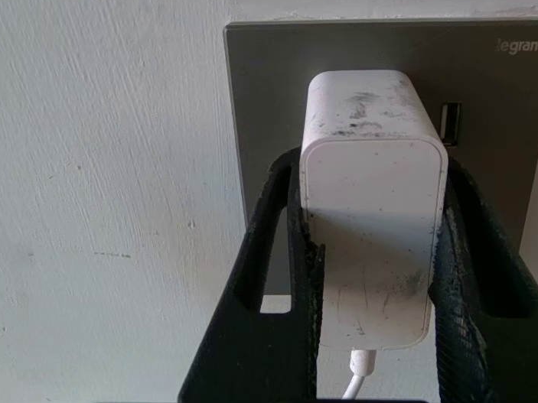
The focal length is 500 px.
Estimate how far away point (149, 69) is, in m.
0.14
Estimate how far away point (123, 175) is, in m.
0.16
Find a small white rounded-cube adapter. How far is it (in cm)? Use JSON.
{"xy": [372, 203], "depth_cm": 10.6}
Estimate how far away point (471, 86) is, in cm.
13.6
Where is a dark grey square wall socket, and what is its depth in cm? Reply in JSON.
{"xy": [491, 95], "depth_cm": 13.7}
